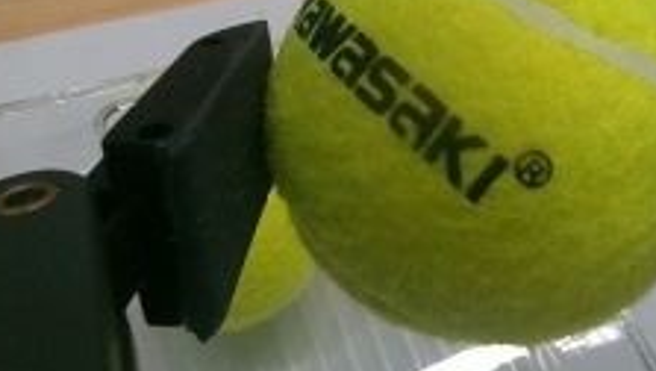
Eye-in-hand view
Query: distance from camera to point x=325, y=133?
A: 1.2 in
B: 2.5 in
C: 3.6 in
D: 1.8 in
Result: C: 3.6 in
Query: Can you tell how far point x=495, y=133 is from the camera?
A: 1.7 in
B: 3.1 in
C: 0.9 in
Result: B: 3.1 in
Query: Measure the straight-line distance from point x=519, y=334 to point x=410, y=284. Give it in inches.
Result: 0.7 in
